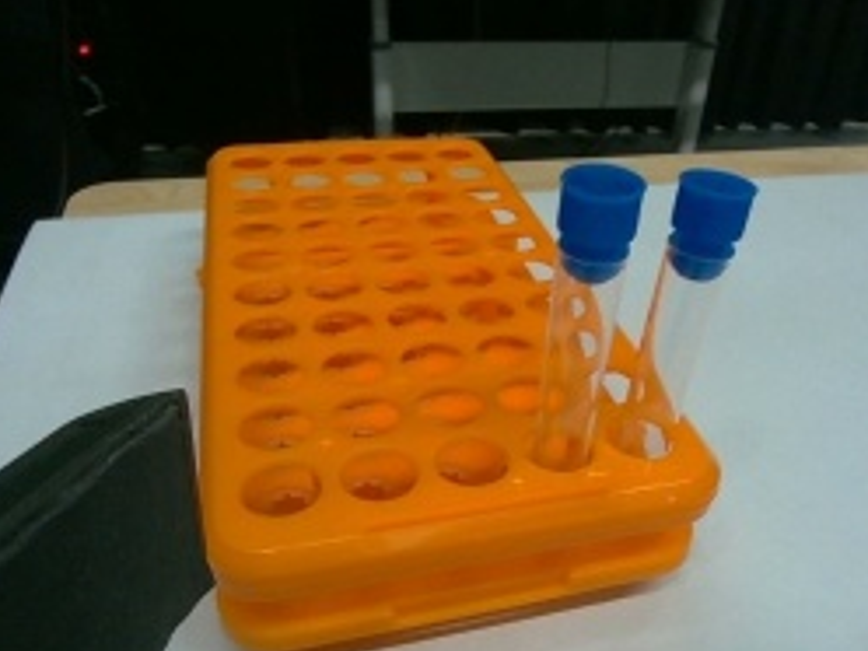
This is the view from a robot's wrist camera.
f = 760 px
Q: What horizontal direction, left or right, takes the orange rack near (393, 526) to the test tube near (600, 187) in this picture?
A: right
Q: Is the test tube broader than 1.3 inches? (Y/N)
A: N.
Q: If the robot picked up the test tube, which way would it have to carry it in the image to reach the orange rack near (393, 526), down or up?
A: down
